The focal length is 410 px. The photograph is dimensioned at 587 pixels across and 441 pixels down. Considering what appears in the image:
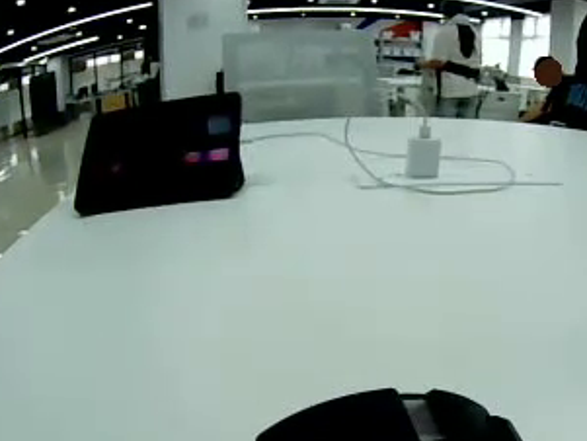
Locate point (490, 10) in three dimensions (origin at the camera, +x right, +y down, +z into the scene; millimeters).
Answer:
(2748, -3368, 5273)

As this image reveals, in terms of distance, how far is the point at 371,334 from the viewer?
24.0 centimetres

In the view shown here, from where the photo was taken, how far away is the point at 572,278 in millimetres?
279

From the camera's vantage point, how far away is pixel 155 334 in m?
0.260

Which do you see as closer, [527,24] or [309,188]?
[309,188]

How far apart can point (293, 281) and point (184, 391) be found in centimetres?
12.6

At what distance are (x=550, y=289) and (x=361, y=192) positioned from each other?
27.3cm

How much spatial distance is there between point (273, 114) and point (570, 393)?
1100 millimetres

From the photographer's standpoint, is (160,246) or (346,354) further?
(160,246)

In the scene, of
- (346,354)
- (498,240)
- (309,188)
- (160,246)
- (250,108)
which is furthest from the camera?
(250,108)

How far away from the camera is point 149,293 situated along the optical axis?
12.26 inches

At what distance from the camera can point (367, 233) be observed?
38.3 cm

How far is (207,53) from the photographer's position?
453.4 centimetres

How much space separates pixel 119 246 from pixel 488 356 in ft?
1.168

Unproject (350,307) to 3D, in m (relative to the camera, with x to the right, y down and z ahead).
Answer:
(0.037, 0.058, 0.271)

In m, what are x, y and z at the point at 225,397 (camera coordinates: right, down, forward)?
(-0.040, 0.090, 0.203)

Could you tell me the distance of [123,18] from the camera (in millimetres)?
5306

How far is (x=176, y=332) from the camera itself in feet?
0.853

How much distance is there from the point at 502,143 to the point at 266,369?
0.791 metres

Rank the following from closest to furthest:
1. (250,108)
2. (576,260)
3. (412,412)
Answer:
(412,412) → (576,260) → (250,108)

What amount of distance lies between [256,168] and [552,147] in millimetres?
668

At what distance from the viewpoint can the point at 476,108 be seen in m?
2.877

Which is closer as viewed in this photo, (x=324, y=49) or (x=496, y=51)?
(x=324, y=49)
